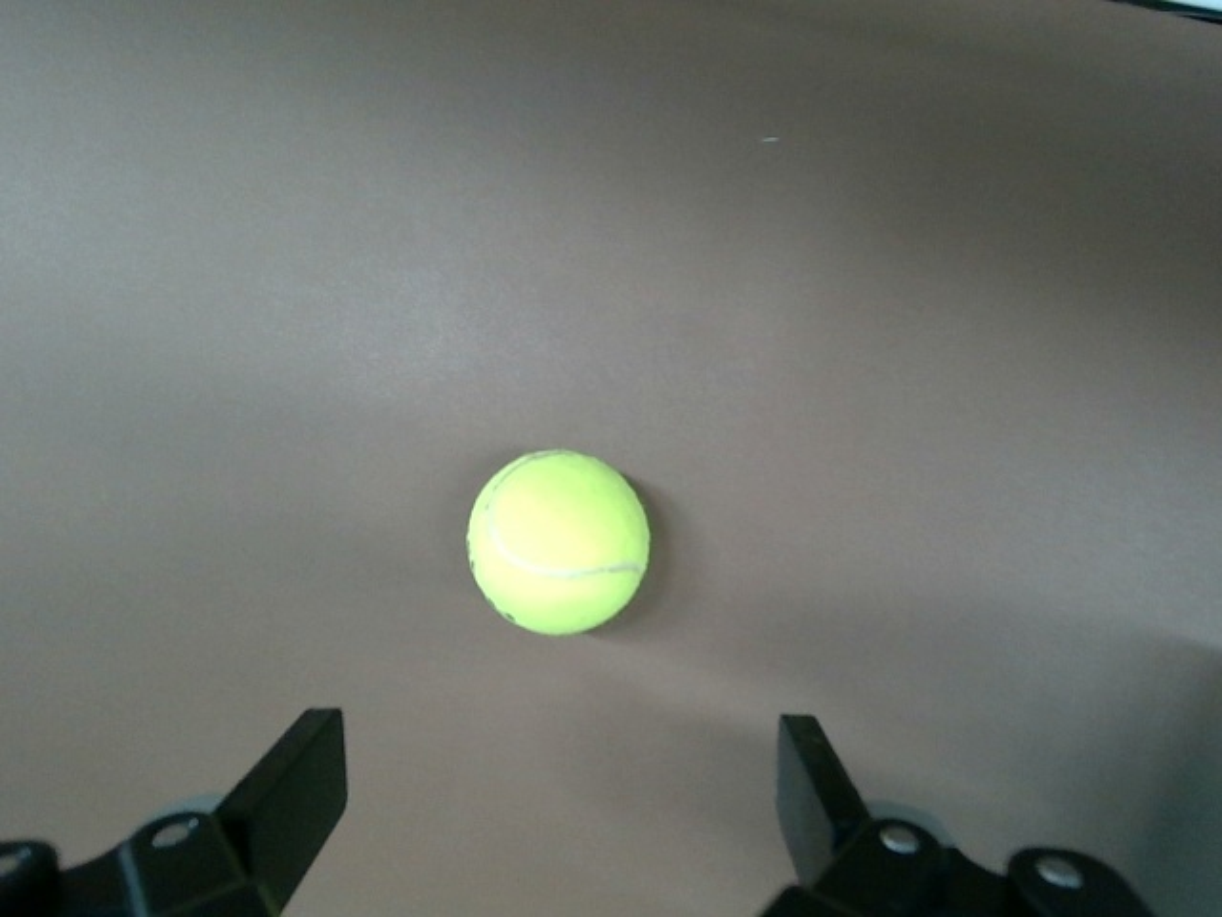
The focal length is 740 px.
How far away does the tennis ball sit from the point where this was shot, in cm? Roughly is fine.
25 cm

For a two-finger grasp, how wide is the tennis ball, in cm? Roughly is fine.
6 cm

